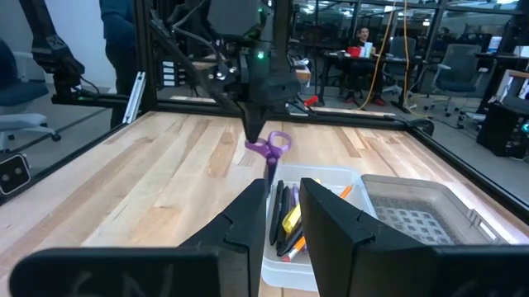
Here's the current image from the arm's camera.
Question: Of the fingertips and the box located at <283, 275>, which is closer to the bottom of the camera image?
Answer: The box located at <283, 275>.

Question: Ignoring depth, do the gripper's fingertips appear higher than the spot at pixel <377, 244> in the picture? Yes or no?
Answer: Yes.

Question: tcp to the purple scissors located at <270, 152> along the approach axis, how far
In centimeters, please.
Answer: 28.4

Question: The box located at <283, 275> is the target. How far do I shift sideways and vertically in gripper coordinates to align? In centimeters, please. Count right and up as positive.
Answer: (0.7, -14.4)

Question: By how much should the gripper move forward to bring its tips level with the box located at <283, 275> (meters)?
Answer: 0.099

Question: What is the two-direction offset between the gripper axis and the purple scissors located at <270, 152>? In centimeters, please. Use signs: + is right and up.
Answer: (-0.2, -9.1)

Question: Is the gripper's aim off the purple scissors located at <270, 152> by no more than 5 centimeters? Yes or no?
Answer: No.

